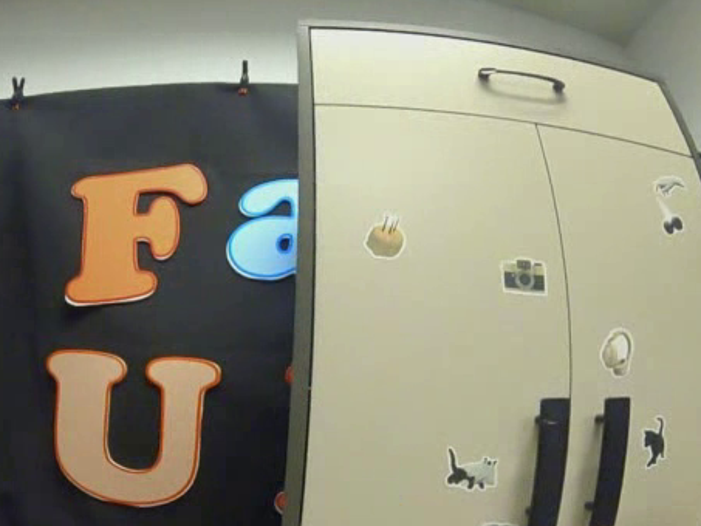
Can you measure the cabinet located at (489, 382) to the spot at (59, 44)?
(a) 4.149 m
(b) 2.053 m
(b)
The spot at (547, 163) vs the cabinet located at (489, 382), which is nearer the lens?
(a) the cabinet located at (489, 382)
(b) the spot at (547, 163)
(a)
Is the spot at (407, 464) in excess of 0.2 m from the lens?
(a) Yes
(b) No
(a)
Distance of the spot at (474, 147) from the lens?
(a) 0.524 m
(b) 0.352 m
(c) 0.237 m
(a)
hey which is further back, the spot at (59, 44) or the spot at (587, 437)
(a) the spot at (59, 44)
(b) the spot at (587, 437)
(a)
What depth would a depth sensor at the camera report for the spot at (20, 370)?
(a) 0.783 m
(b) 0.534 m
(a)
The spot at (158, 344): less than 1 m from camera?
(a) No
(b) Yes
(b)
